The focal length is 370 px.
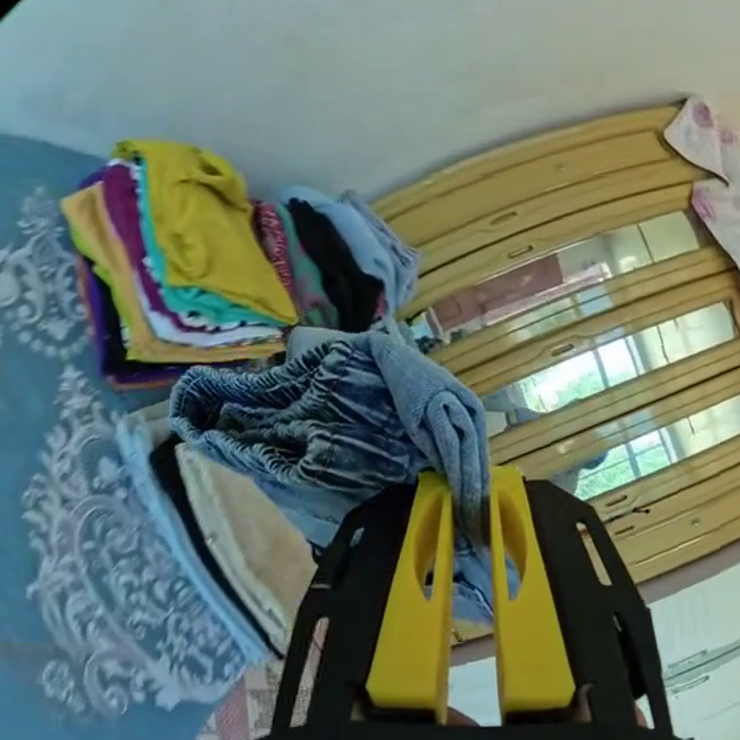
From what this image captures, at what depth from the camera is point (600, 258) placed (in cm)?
147.4

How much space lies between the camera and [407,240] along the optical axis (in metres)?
1.657

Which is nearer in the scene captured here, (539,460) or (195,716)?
(195,716)

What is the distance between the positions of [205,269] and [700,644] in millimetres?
2818

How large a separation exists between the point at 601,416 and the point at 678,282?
29.90 inches

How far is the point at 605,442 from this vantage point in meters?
1.490

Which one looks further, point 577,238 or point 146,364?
point 577,238

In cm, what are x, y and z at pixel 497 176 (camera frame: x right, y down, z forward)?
(48.7, -87.3, 150.7)

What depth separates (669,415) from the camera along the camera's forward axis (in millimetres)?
1399

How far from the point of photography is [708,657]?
3.632 ft

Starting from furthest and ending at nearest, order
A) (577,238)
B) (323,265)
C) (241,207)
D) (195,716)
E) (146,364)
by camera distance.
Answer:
(577,238)
(323,265)
(241,207)
(146,364)
(195,716)

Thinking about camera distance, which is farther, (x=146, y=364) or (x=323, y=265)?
(x=323, y=265)

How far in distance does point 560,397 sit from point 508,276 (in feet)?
1.989

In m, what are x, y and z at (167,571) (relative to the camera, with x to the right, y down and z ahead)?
(-0.379, 0.312, 0.555)

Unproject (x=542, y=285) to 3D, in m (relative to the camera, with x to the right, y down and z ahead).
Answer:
(0.737, -0.415, 1.565)

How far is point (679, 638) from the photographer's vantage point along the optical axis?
119.9 centimetres

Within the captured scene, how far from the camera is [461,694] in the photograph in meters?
1.593

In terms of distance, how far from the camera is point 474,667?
1.560 metres

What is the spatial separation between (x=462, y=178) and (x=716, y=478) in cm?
193.9

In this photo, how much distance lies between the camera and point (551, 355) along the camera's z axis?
5.112 ft

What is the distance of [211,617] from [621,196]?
6.524ft

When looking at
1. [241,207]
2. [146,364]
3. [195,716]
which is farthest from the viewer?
[241,207]

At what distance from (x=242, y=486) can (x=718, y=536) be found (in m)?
2.287
